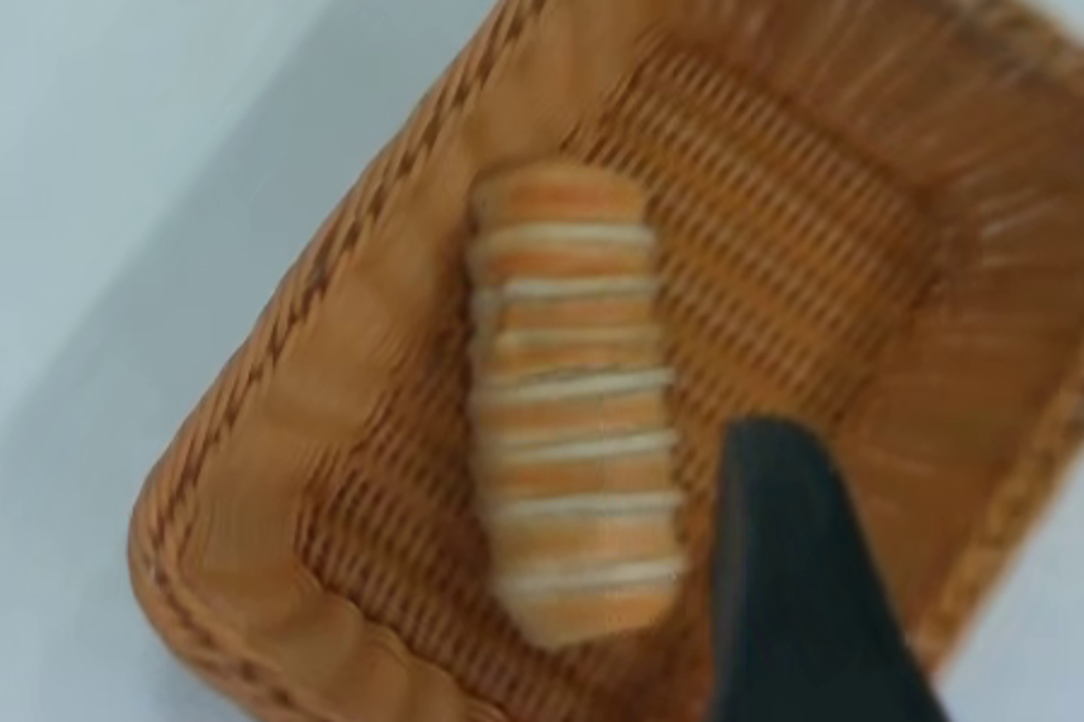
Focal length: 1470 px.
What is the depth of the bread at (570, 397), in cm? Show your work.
True span ≈ 14.8 cm
Endpoints: (552, 160), (590, 639)
Span in the image = √((590 − 552)² + (639 − 160)²) = 481 px
Distance from the camera = focal length × true span / span in the image = 1470 × 14.8 / 481 = 45.2 cm
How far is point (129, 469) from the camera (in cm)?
50.5
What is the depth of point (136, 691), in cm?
48.9
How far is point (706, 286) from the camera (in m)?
0.52
